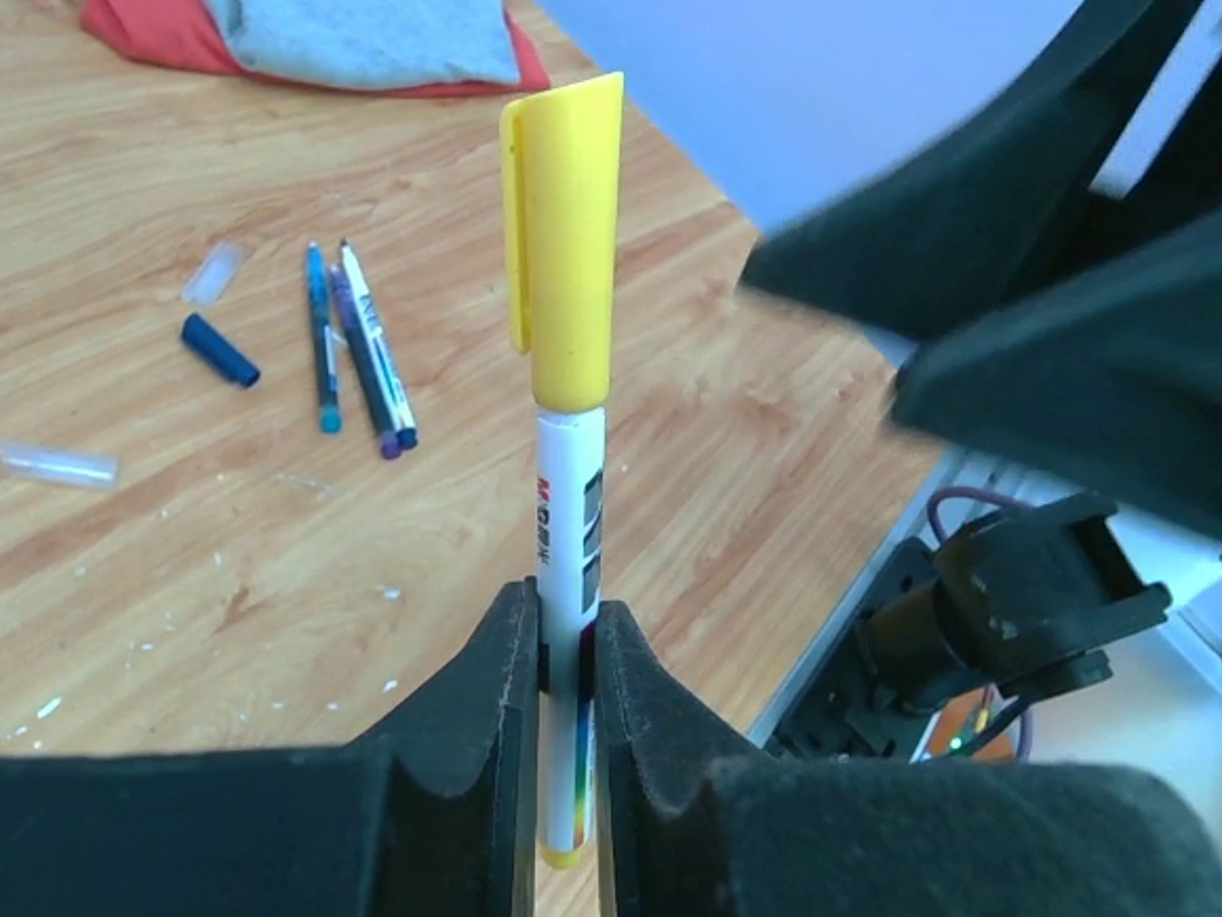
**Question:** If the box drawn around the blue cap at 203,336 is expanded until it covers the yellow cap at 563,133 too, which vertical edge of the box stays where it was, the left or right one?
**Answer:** Left

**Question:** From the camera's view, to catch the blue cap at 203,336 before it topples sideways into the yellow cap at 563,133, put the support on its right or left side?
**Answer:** Right

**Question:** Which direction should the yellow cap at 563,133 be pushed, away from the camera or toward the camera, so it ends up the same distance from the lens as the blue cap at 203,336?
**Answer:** Away from the camera

